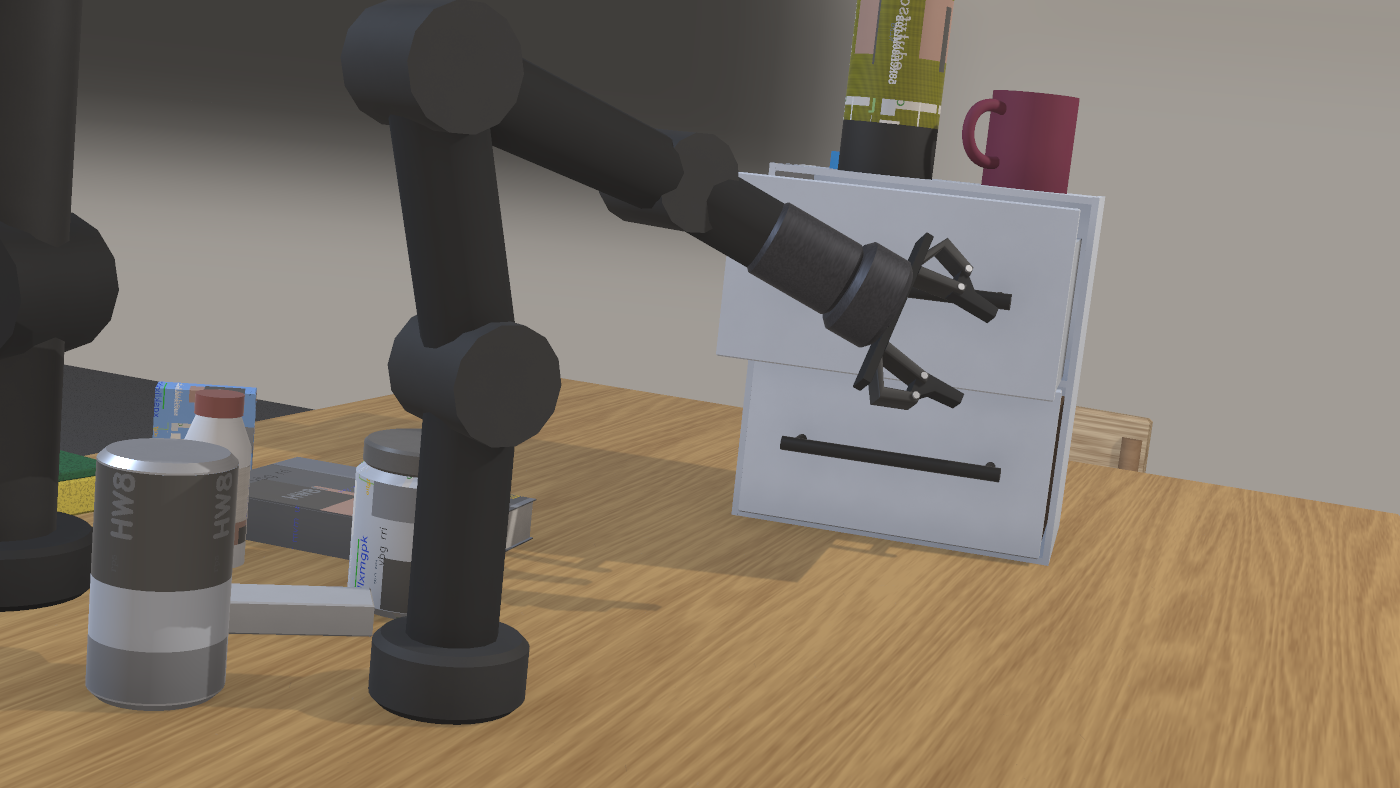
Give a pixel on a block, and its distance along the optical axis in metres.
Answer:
[301,610], 0.925 metres

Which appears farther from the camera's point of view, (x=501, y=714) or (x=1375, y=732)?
(x=1375, y=732)

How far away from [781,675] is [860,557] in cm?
31.0

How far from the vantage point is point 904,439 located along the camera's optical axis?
1.29 metres

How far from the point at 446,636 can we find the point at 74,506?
1.413 ft

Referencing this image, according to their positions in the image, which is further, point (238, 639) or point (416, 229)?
point (238, 639)

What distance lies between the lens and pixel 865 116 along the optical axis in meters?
1.29

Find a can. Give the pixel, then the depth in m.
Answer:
(161,573), 0.780 m

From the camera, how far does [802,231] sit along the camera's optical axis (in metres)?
1.01

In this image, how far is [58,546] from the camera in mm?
931

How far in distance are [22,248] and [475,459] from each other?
0.952 feet

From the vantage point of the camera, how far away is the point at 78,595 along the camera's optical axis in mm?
950

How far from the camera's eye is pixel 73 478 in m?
1.12

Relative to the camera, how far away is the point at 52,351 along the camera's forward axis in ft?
3.05

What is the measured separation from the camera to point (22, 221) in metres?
0.90

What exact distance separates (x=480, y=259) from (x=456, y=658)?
0.643 ft

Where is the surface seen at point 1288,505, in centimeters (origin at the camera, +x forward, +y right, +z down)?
(164.3, 58.5, 11.1)

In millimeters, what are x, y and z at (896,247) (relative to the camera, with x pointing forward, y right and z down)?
(1142, 136, -101)

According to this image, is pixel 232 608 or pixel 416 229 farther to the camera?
pixel 232 608
